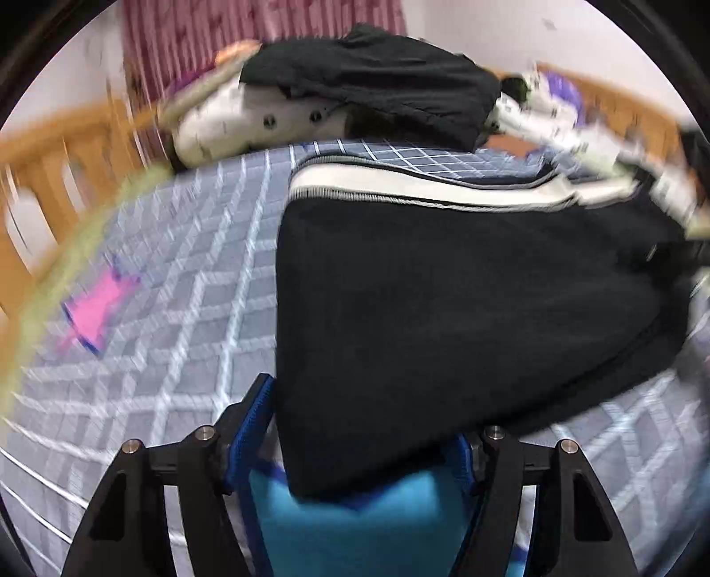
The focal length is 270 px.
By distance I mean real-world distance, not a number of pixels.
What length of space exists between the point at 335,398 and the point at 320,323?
3.8 centimetres

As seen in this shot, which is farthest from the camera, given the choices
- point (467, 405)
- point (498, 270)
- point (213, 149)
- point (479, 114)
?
point (213, 149)

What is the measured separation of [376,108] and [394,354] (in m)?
0.441

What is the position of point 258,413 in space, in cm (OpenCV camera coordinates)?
(-3.5, 4.0, 9.5)

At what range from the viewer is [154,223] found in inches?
13.01

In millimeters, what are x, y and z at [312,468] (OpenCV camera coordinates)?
(-14, 60, 89)

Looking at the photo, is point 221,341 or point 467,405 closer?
point 467,405

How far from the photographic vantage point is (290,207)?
0.616 ft

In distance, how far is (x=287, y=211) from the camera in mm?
186

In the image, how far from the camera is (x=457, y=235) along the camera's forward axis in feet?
0.570

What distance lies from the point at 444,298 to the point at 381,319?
35 mm

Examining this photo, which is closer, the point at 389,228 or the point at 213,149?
the point at 389,228

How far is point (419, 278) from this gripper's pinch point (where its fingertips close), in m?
0.063

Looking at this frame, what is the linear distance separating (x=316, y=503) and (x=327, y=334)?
7.5 centimetres

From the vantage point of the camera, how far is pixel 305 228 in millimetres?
172

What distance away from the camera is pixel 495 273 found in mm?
145

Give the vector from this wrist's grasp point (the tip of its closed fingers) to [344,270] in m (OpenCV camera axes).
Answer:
(-0.003, -0.055, 0.016)

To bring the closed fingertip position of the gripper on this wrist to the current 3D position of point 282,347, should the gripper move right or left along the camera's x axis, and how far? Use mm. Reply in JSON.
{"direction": "left", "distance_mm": 32}

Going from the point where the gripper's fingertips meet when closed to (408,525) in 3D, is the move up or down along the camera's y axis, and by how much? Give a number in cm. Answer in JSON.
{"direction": "down", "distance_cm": 5.1}

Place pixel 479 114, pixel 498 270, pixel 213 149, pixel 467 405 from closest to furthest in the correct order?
pixel 467 405
pixel 498 270
pixel 479 114
pixel 213 149

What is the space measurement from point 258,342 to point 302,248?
62 mm

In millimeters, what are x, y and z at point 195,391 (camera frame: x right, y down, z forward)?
(-89, 48, 134)

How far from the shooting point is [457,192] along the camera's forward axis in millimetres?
217

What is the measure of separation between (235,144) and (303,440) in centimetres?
58.9

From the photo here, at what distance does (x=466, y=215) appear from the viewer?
0.640 feet

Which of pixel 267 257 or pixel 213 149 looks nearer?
pixel 267 257

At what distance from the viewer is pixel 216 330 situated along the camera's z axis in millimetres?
167
